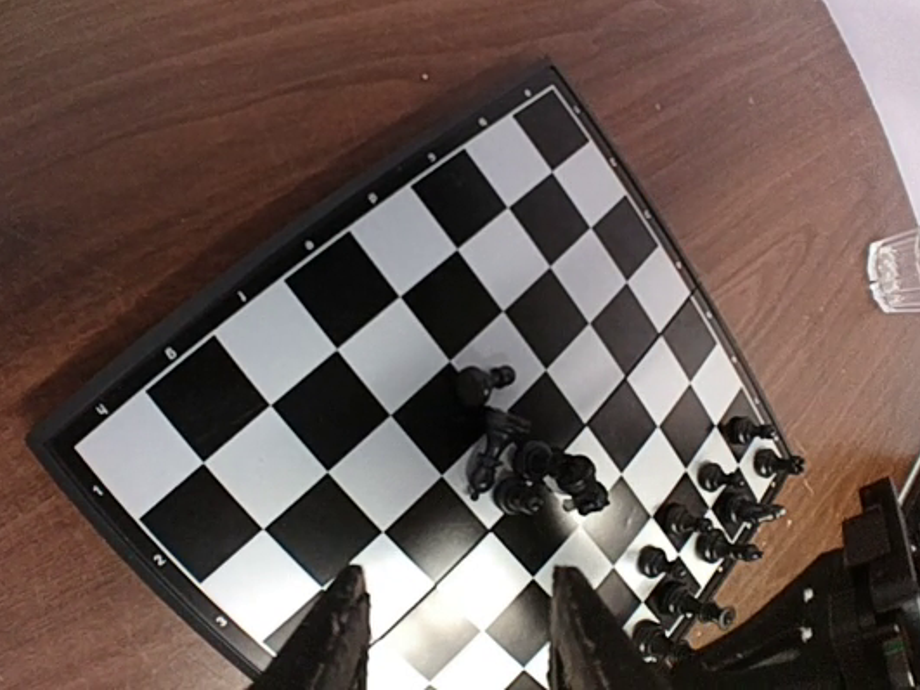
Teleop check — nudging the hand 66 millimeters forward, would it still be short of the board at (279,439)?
yes
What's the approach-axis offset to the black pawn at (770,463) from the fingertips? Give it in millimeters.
About 166 millimeters, forward only.
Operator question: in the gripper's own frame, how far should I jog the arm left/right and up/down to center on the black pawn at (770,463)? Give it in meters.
The sideways and vertical offset from the gripper's axis to the black pawn at (770,463) is 0.178 meters right and 0.125 meters down.
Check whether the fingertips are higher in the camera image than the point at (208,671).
Yes.
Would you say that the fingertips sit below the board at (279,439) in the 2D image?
Yes.
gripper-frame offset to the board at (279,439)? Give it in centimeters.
Measured from the fingertips in gripper coordinates, the board at (279,439) lies 6.4 centimeters left, 4.1 centimeters down and 9.2 centimeters forward.
